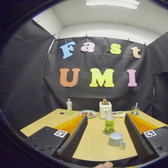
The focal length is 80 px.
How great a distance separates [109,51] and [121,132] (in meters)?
1.17

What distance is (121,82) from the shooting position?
0.94 metres

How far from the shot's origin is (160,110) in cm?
59.3

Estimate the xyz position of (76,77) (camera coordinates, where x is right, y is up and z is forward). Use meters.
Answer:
(-0.101, 0.106, 1.030)

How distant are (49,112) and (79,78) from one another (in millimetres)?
776

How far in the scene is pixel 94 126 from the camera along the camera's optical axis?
49.5 centimetres

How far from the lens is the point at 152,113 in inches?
30.44

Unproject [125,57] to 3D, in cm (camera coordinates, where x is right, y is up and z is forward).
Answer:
(60.8, 49.0, 96.6)

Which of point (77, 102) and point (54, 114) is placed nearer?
point (54, 114)

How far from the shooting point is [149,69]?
85.6cm

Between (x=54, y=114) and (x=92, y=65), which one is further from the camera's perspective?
(x=92, y=65)

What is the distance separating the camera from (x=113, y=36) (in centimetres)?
104.6

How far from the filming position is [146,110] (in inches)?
32.44

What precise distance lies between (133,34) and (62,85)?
5.755 ft

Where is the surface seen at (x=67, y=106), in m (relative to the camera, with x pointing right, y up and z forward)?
(-0.191, -0.264, 0.772)

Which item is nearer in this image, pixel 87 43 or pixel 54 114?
pixel 54 114

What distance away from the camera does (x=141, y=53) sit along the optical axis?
91.9cm

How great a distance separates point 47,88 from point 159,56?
1812 millimetres

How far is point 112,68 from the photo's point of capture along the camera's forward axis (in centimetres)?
98.9

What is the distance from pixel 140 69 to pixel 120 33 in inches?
37.77

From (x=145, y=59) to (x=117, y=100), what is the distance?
0.97 meters
